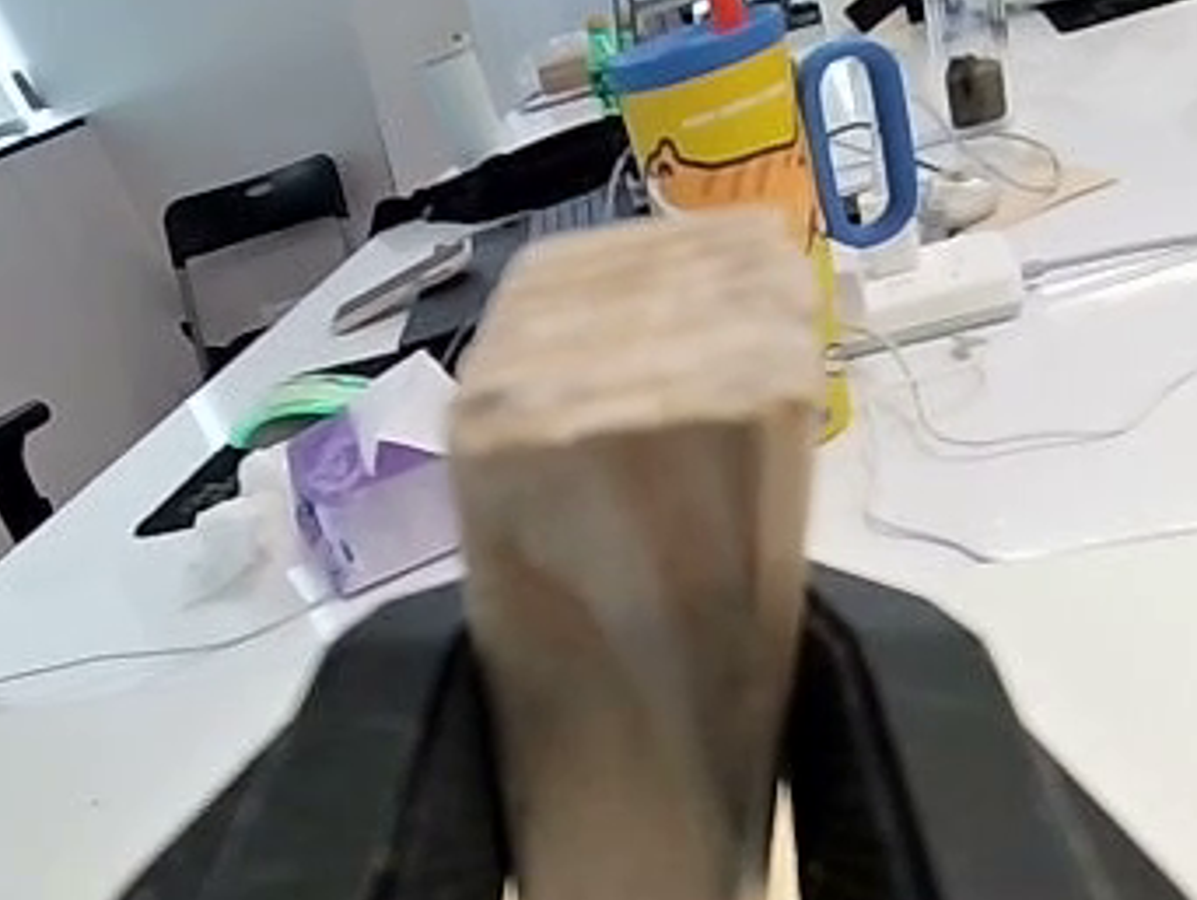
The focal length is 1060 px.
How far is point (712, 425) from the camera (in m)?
0.07
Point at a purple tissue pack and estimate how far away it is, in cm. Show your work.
Position in the image: (372, 495)
Opposite edges: (350, 405), (428, 561)
Size in pixels = √((428 − 350)² + (561 − 405)²) = 174 px
Real size ≈ 9.0 cm
Depth = focal length × real size / size in pixels = 1060 × 9.0 / 174 = 54.8 cm
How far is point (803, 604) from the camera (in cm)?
8.3
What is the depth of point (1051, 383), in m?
0.49
